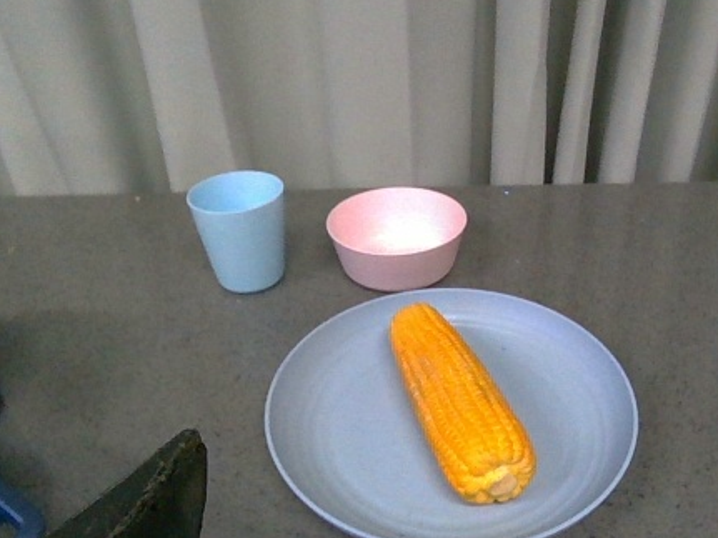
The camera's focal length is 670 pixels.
**Depth estimate for the spot at pixel (247, 472), please.
1: 588 mm
2: 179 mm
3: 266 mm
4: 396 mm**
4

**Can you tell me which is farther away, the spot at pixel (393, 368) or the spot at pixel (422, 282)?
1: the spot at pixel (422, 282)
2: the spot at pixel (393, 368)**
1

**Looking at this photo, what's the depth of the spot at pixel (294, 342)?
1: 245 mm
2: 502 mm**
2

**What's the distance to the spot at pixel (135, 70) from the camera position?
1: 712 mm
2: 3811 mm
3: 1245 mm
4: 2178 mm**
1

**Measured from the camera, is the spot at pixel (413, 60) farther than the spot at pixel (75, 184)?
1: No
2: Yes**
1

